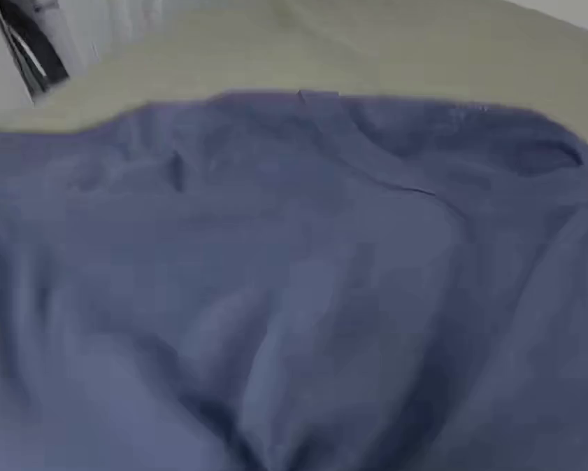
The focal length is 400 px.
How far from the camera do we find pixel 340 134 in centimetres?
21.5

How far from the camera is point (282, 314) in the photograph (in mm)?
157

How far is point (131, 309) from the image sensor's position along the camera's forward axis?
6.52 inches

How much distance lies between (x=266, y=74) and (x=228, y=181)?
158 mm

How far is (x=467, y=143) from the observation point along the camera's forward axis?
19.6 cm

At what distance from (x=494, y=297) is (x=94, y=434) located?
0.177 m

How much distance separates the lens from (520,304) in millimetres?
151

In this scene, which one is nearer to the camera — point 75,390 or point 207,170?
point 75,390

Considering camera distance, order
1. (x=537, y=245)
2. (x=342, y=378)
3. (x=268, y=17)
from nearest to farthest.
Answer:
1. (x=342, y=378)
2. (x=537, y=245)
3. (x=268, y=17)

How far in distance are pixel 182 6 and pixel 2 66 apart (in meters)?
0.372

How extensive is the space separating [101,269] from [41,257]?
0.045m

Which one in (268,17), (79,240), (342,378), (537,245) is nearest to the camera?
(342,378)

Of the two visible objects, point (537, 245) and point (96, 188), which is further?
point (96, 188)

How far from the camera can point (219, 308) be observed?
0.161m

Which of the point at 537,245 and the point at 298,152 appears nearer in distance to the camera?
the point at 537,245

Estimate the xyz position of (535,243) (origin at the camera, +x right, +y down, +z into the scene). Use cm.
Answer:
(11.4, -0.2, 16.8)

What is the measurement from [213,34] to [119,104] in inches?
7.28

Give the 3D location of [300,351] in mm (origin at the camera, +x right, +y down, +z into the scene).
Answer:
(2, 44, 146)

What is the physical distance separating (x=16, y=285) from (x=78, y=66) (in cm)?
53.2

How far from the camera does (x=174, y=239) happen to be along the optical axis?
0.189 m

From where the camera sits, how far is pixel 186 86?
325mm

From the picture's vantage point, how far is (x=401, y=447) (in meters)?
0.124

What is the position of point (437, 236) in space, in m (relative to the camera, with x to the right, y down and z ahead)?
(0.065, -0.001, 0.175)
